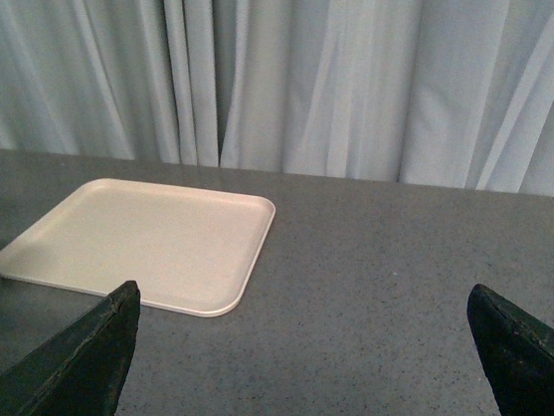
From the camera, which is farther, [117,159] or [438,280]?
[117,159]

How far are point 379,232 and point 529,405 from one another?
45.5 centimetres

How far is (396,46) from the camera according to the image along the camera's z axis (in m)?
0.547

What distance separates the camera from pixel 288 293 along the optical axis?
43.3 centimetres

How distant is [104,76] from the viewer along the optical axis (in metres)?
0.635

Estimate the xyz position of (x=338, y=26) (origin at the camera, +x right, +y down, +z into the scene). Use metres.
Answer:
(0.079, -0.233, 0.506)

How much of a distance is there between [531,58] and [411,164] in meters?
0.207

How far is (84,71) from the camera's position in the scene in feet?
2.121

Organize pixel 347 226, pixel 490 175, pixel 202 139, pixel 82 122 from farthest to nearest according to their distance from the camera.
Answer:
pixel 82 122 → pixel 202 139 → pixel 490 175 → pixel 347 226

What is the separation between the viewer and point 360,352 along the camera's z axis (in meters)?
0.368

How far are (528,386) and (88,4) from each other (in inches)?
26.89

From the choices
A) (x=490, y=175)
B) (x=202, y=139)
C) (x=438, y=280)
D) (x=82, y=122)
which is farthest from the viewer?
(x=82, y=122)

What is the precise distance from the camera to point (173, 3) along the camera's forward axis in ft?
1.786

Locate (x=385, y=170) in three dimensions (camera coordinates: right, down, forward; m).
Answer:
(0.179, -0.062, 0.658)

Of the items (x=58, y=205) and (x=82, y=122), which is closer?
(x=58, y=205)

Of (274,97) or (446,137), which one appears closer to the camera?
(446,137)

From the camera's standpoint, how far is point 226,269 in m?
0.466

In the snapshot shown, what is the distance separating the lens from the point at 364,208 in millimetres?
578

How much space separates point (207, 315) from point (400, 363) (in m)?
0.191

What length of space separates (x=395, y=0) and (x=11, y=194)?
63.3cm

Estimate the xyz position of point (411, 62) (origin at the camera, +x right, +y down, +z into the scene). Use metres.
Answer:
(0.187, -0.203, 0.550)

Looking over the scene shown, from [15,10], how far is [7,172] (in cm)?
26.5

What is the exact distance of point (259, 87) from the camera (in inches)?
23.96
